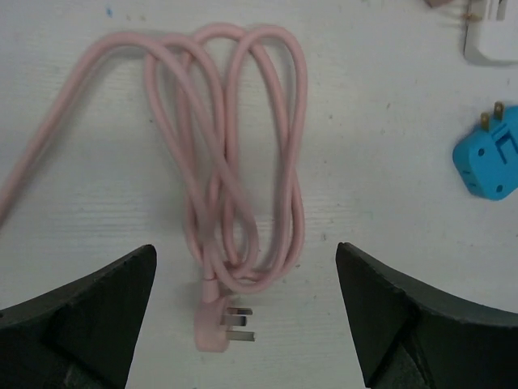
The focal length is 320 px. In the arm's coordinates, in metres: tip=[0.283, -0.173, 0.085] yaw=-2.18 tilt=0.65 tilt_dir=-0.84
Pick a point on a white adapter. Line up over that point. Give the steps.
White adapter: pixel (491, 36)
Where the gripper would land: (233, 211)
Gap right in the image: about 0.176 m
Gap up in the image: about 0.118 m
Image right, in the arm's axes = (cos(yaw), sin(yaw)) = (cos(-2.18), sin(-2.18)) = (-0.572, -0.820)
Image up, in the arm's axes = (-sin(yaw), cos(yaw)) = (0.820, -0.572)
Move = gap right * image right + gap up * image up = 0.176 * (-0.572, -0.820) + 0.118 * (0.820, -0.572) = (-0.004, -0.212) m
Goal = tip + move = (0.283, -0.173) + (-0.004, -0.212) = (0.279, -0.385) m
Length of the move = sqrt((-0.004)^2 + (-0.212)^2) = 0.212 m
Lined up before moving (within 0.02 m)? 0.212 >= 0.02, so no
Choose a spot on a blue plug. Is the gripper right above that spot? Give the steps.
Blue plug: pixel (486, 154)
Where the gripper would land: (233, 211)
Gap right in the image: about 0.186 m
Gap up in the image: about 0.039 m
Image right, in the arm's axes = (cos(yaw), sin(yaw)) = (cos(-2.18), sin(-2.18)) = (-0.572, -0.820)
Image up, in the arm's axes = (-sin(yaw), cos(yaw)) = (0.820, -0.572)
Move = gap right * image right + gap up * image up = 0.186 * (-0.572, -0.820) + 0.039 * (0.820, -0.572) = (-0.074, -0.175) m
Goal = tip + move = (0.283, -0.173) + (-0.074, -0.175) = (0.209, -0.348) m
Length of the move = sqrt((-0.074)^2 + (-0.175)^2) = 0.190 m
Lined up (within 0.02 m)? 0.190 >= 0.02, so no
